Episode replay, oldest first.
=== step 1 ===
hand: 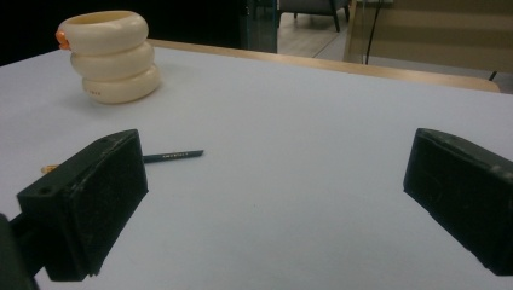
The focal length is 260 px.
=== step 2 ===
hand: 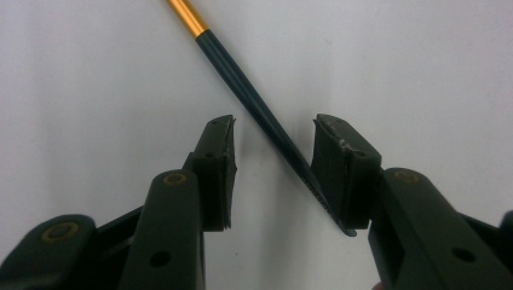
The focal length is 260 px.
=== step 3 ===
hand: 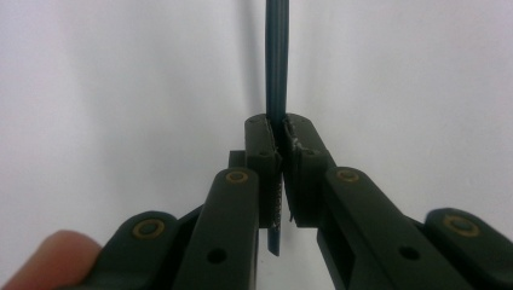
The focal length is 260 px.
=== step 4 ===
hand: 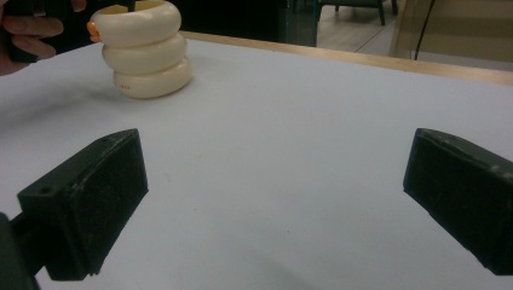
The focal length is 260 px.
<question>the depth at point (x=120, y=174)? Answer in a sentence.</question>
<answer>The distance from the camera to point (x=120, y=174) is 78 mm.</answer>
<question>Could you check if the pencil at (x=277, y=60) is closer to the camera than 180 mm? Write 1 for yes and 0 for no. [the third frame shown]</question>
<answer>1</answer>
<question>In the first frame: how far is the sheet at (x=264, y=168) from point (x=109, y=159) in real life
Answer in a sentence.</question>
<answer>The segment joining point (x=109, y=159) and the sheet at (x=264, y=168) has a length of 170 mm.</answer>
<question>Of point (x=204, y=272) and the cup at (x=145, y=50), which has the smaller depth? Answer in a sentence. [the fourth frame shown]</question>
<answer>Checking point (x=204, y=272) against the cup at (x=145, y=50), the one with less depth is point (x=204, y=272).</answer>
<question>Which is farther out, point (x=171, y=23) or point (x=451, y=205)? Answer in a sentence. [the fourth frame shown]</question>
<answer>Between point (x=451, y=205) and point (x=171, y=23), the one that lies farther from the camera is point (x=171, y=23).</answer>
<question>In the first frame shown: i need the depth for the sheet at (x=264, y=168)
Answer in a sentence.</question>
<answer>Along the camera's viewing axis, the sheet at (x=264, y=168) is 234 mm out.</answer>
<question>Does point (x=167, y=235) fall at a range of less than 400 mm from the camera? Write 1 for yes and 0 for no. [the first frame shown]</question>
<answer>1</answer>
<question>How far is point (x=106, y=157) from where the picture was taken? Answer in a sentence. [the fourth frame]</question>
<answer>Point (x=106, y=157) is at a depth of 72 mm.</answer>
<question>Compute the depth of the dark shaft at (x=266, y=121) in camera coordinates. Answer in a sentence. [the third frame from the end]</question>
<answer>The depth of the dark shaft at (x=266, y=121) is 108 mm.</answer>
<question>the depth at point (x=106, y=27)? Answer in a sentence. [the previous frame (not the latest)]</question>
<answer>The range from the camera to point (x=106, y=27) is 124 mm.</answer>
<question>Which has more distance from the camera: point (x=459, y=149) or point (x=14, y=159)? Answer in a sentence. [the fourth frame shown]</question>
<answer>Of point (x=14, y=159) and point (x=459, y=149), the more distant from the viewpoint is point (x=14, y=159).</answer>
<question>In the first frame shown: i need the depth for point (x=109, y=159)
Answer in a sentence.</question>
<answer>Looking through the camera, point (x=109, y=159) is about 72 mm away.</answer>
